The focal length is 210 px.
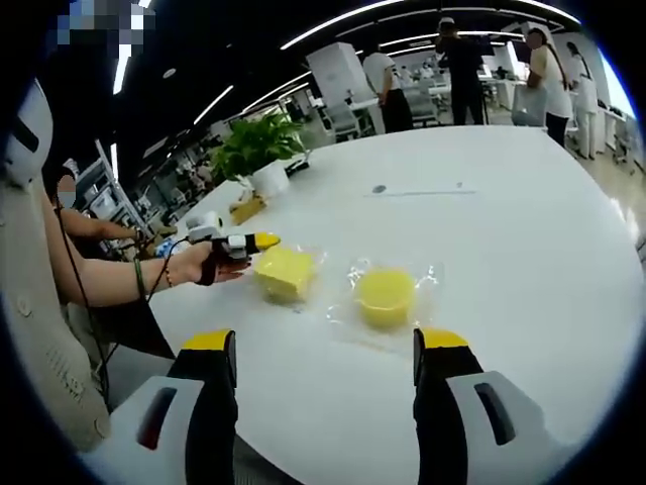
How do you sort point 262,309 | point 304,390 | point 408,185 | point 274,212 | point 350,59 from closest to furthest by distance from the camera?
point 304,390
point 262,309
point 408,185
point 274,212
point 350,59

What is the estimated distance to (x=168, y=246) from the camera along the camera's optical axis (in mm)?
860

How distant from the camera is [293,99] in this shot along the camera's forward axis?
4673 millimetres

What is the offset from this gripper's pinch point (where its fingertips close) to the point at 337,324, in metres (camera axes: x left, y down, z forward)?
(-0.007, 0.069, 0.163)

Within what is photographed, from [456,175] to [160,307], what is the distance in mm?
972

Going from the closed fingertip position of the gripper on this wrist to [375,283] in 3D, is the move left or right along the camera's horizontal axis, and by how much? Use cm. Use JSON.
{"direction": "right", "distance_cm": 5.7}

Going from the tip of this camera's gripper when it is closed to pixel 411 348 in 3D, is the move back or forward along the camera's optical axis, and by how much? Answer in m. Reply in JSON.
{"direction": "forward", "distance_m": 0.092}

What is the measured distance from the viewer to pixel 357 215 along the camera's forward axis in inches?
19.19

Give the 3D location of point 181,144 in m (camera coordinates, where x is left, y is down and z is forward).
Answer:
(4.052, -2.652, 4.583)

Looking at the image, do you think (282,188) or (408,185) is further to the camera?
(282,188)

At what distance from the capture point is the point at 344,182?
2.198 ft

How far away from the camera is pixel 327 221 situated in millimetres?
520

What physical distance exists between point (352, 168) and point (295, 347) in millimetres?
636

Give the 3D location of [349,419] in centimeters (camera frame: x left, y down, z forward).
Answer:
(-2.8, 20.5, 17.5)

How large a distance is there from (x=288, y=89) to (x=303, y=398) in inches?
237.54

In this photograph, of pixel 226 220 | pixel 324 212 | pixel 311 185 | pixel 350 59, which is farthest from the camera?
pixel 350 59

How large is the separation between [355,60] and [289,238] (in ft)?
18.846

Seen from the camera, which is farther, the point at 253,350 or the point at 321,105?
the point at 321,105

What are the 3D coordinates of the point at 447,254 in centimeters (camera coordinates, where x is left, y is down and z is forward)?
(-19.8, 2.4, 30.2)

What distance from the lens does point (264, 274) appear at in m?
0.354

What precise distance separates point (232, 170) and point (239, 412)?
0.775 m

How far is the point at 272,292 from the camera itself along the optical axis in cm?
37.7

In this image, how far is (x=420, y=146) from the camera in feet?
2.281

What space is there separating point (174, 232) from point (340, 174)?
1.109 meters

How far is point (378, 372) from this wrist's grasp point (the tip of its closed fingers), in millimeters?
144

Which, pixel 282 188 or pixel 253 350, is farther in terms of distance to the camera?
pixel 282 188

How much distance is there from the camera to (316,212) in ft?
1.906
